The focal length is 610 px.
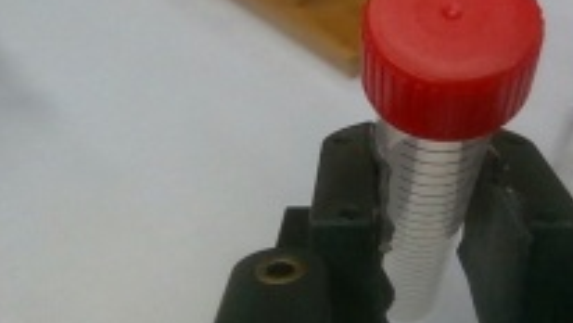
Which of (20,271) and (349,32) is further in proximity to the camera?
(349,32)

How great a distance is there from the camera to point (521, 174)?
0.083m

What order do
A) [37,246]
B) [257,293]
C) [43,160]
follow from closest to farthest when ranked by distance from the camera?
[257,293] → [37,246] → [43,160]

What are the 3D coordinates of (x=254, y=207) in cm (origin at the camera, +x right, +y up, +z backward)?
(-1.2, -1.8, -25.0)

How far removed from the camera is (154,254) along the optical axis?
243 millimetres

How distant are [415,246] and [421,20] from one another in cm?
4.6

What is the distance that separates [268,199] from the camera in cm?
25.1

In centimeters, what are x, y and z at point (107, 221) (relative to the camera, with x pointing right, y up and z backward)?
(-7.1, -2.4, -25.4)

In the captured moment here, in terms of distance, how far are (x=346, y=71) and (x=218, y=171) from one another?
74 millimetres

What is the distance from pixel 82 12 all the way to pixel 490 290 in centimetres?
29.6

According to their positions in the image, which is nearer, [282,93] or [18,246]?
[18,246]

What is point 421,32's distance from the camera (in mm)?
58

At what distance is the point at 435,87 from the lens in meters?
0.057

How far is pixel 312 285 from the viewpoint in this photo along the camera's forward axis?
6.8cm

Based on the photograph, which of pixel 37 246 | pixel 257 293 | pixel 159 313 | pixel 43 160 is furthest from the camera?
pixel 43 160

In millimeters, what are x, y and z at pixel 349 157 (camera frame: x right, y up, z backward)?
(10, 1, -90)

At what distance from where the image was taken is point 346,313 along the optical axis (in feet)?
0.253

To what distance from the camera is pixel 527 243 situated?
70mm

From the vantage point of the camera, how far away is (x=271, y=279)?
0.071 meters

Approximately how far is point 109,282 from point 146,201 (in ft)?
0.117

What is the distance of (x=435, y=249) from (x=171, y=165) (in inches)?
7.30

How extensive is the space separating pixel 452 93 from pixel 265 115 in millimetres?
220

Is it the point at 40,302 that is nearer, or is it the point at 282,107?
the point at 40,302
